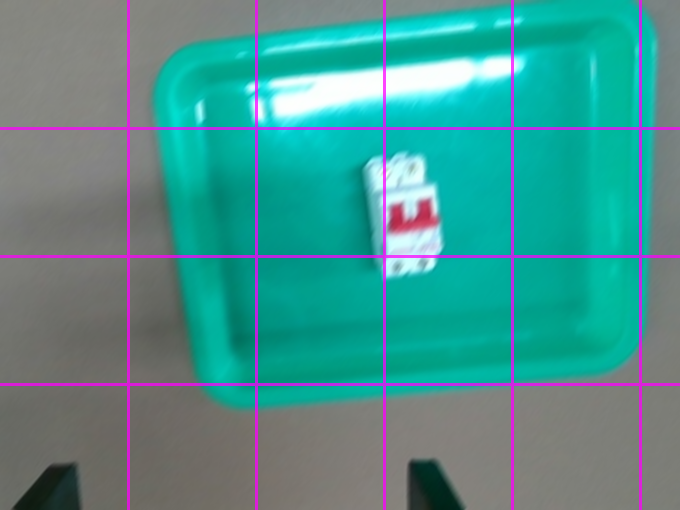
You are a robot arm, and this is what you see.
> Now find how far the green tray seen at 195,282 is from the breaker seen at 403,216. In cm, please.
Approximately 15.5 cm
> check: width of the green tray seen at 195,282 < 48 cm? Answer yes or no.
Yes
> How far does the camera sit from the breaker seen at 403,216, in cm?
Approximately 35.2 cm
